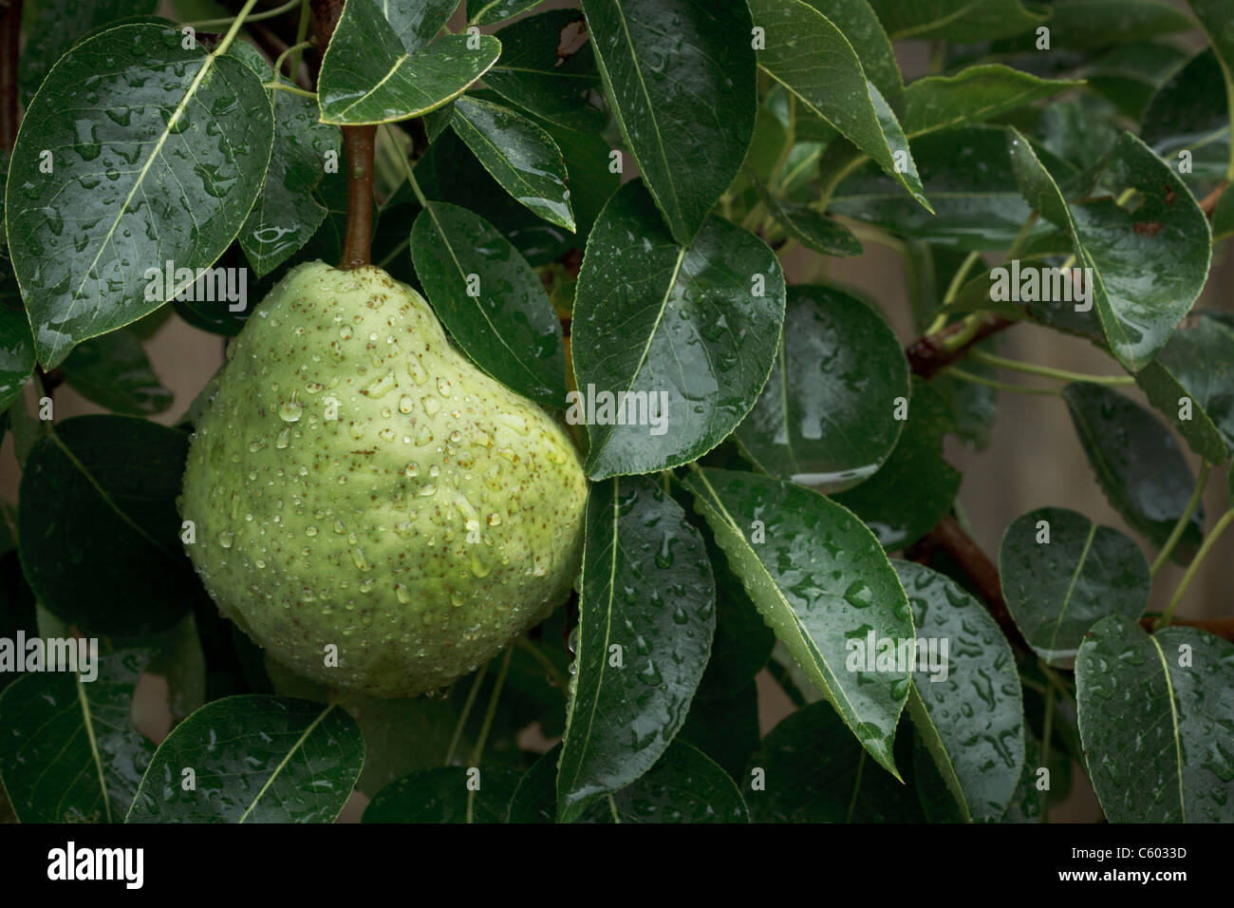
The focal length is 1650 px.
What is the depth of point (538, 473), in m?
0.317
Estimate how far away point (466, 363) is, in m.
0.324
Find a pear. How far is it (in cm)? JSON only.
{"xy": [377, 492], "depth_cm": 30.1}
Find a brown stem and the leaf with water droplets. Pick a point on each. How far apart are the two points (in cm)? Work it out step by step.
Brown stem: pixel (359, 196), depth ≈ 32.2 cm
Leaf with water droplets: pixel (634, 637), depth ≈ 32.6 cm
Difference in the image plane ≈ 10.2 cm
Depth difference = 32.6 - 32.2 = 0.4 cm
Distance = sqrt(difference in the image plane^2 + depth difference^2) = sqrt(10.2^2 + 0.4^2) = 10.2 cm
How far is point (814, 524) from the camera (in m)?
0.340
